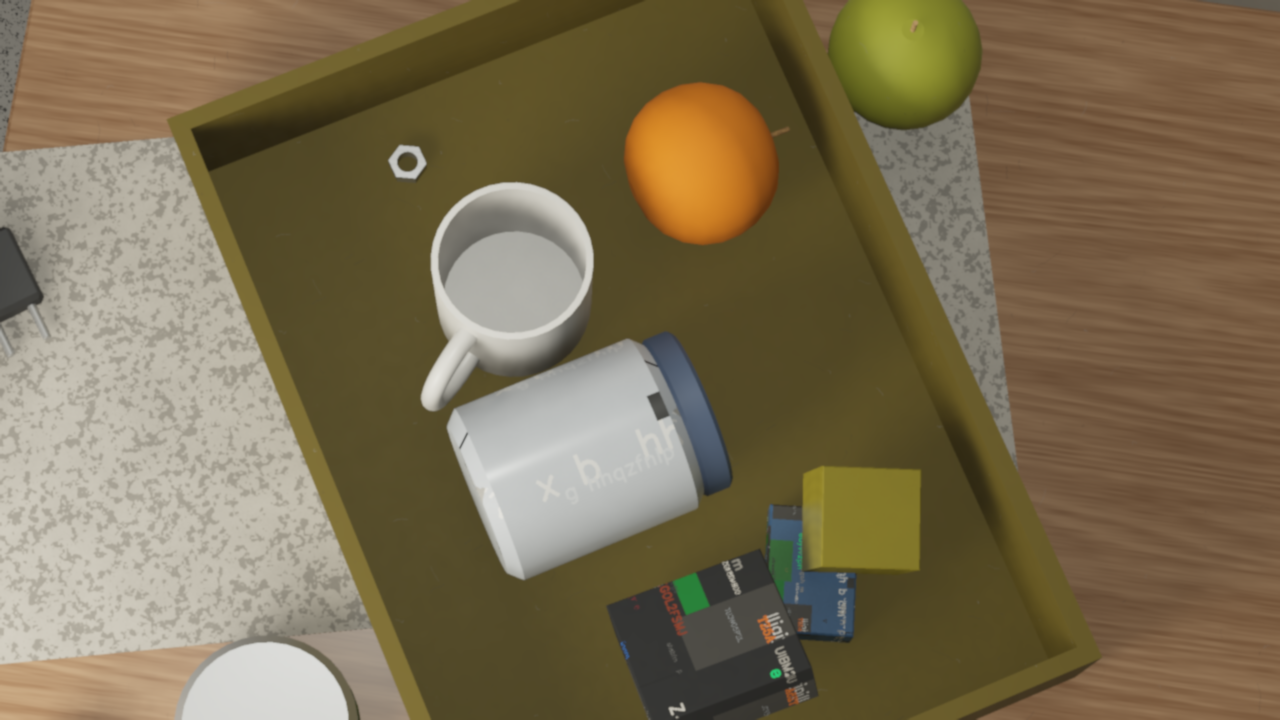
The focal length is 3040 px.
The estimated depth of the spot at pixel [430, 539] from the camera is 1.46 meters.
The estimated depth of the jar seen at [590, 453] from the camera is 1.38 meters.
The estimated depth of the mug seen at [508, 286] from the camera is 1.48 meters.
The estimated depth of the box seen at [714, 645] from the camera is 1.39 meters.
The estimated depth of the nut seen at [407, 153] from the camera is 1.49 meters.
